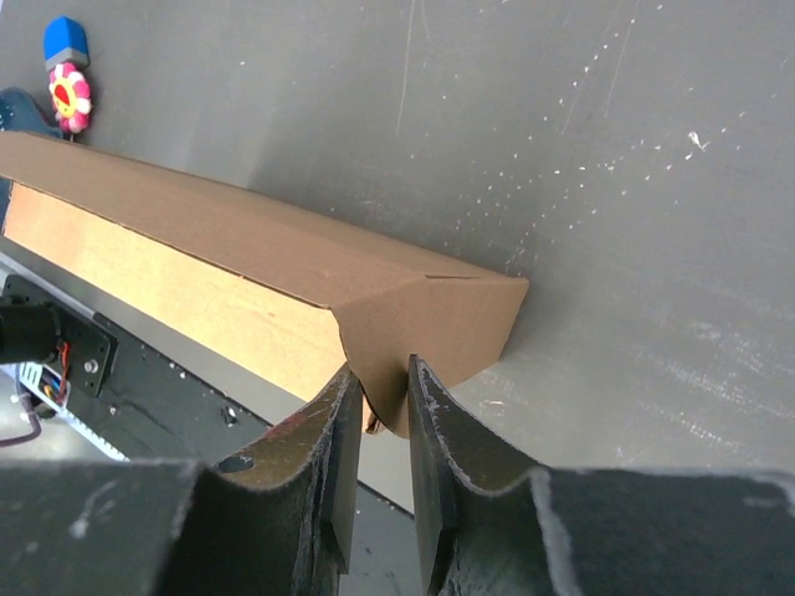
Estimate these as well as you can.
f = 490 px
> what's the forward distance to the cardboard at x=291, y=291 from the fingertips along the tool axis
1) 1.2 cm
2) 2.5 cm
2
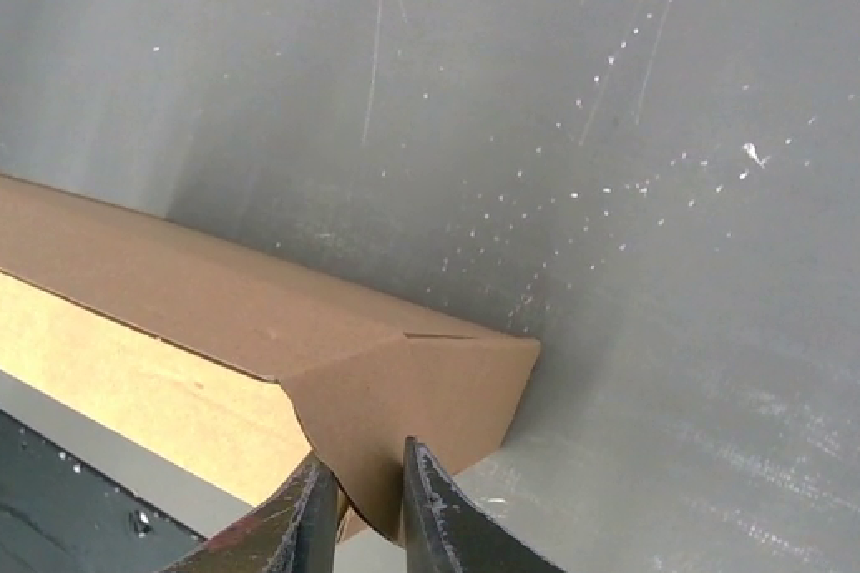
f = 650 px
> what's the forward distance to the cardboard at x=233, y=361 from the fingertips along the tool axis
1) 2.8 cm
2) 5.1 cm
1
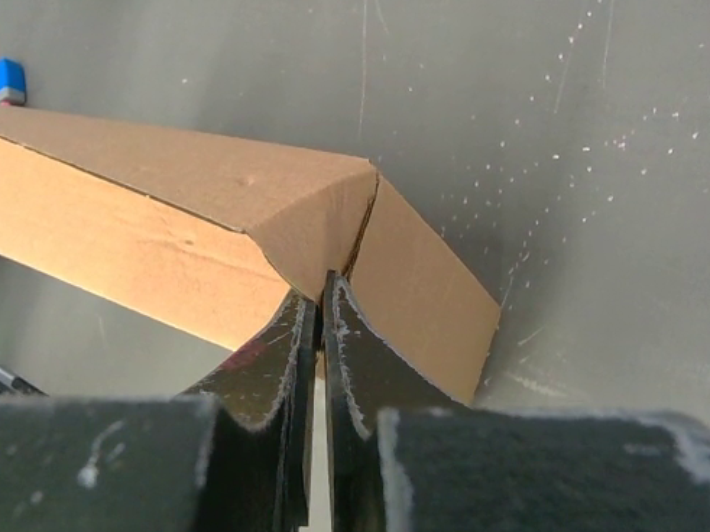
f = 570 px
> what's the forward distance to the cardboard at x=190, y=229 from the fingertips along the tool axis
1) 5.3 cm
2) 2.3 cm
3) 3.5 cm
3
